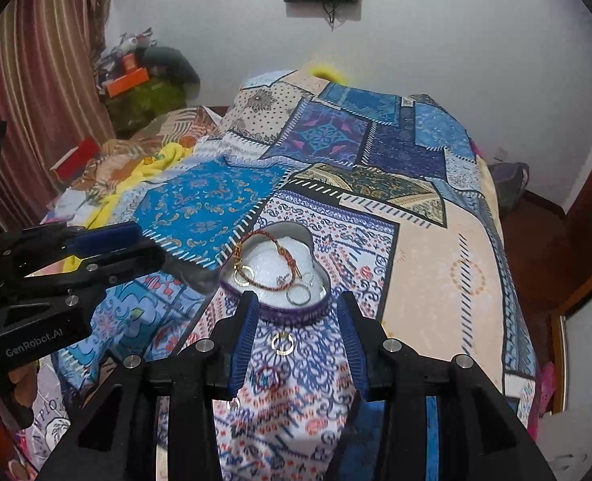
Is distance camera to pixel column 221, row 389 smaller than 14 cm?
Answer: yes
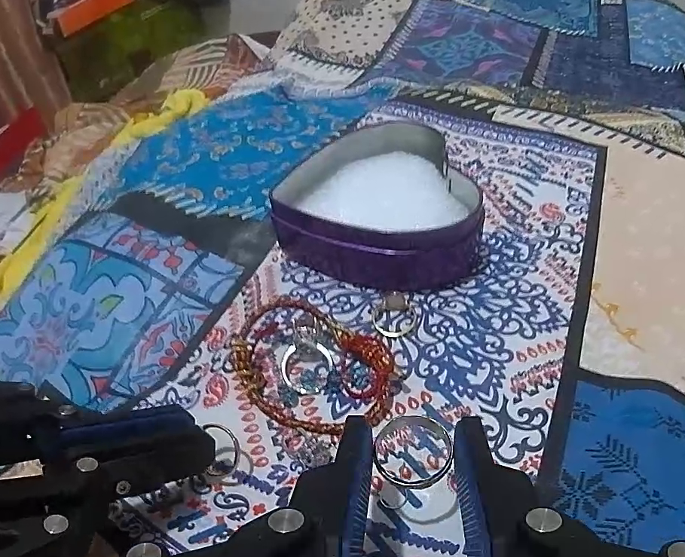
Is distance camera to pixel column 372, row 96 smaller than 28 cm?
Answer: no
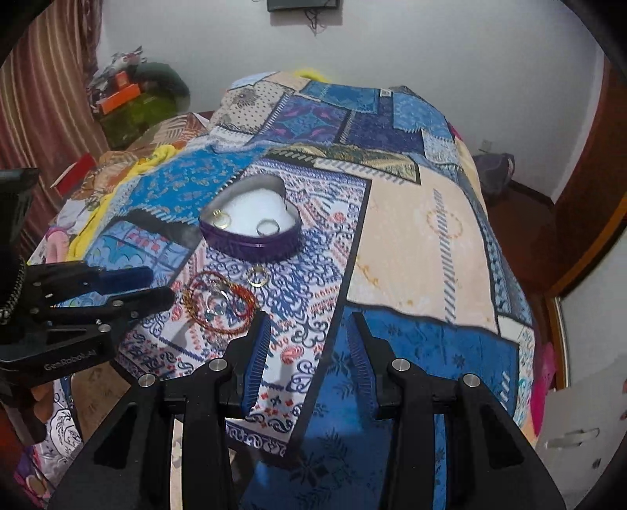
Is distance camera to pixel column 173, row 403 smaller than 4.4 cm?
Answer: no
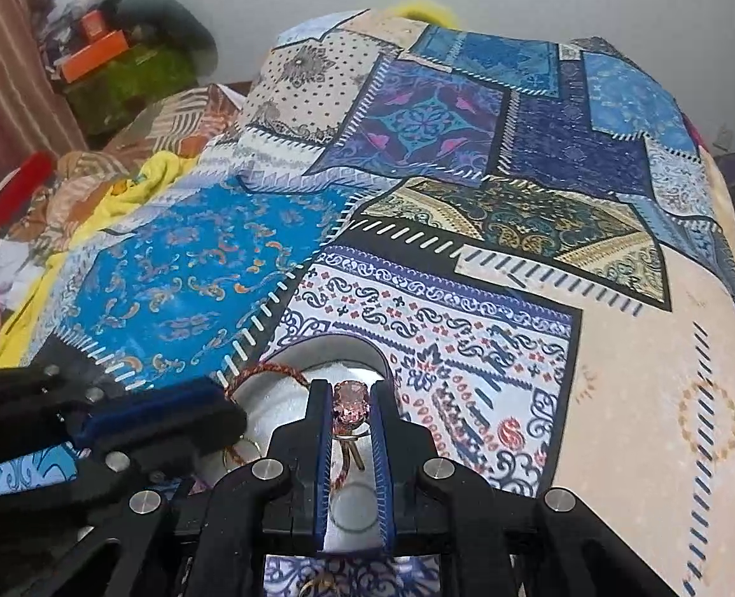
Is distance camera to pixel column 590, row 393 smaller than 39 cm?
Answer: yes
